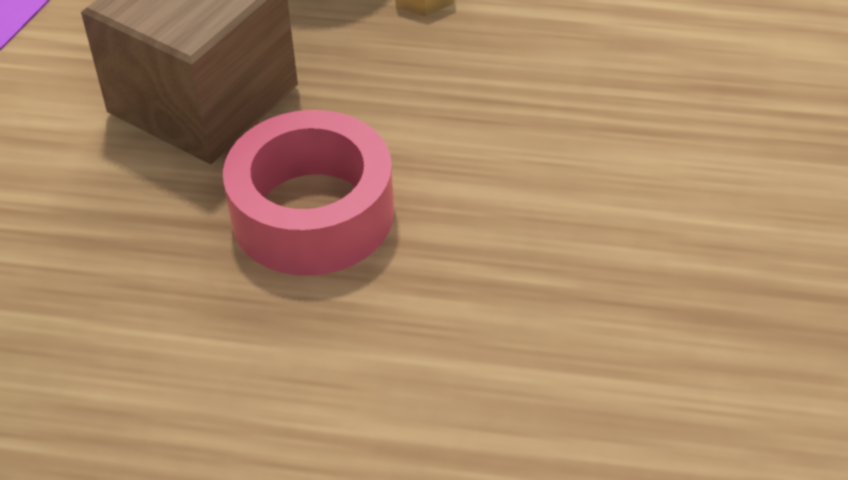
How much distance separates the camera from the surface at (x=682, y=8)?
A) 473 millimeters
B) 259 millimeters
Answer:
A
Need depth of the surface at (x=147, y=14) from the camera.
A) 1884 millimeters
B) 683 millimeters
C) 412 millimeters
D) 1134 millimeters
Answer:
C
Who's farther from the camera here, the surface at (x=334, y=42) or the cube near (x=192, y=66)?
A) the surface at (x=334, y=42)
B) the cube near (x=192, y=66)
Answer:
A
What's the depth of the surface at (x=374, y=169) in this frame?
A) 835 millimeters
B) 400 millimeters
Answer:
B
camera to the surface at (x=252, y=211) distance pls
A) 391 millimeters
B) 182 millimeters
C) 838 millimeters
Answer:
A
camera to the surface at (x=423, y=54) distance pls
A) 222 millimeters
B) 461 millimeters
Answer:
B
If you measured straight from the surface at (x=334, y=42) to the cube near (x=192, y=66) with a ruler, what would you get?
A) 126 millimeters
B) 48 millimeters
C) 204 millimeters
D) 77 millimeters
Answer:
D
